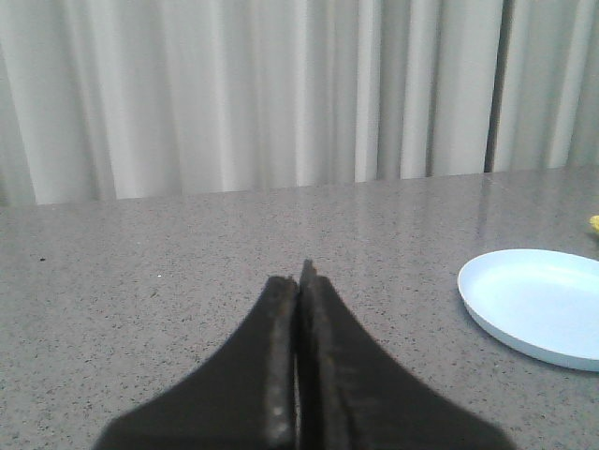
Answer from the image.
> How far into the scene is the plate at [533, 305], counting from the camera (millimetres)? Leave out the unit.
448
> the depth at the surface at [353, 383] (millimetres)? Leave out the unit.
71
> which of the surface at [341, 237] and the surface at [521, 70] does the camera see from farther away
surface at [521, 70]
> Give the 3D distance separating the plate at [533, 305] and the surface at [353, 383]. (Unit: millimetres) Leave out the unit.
441
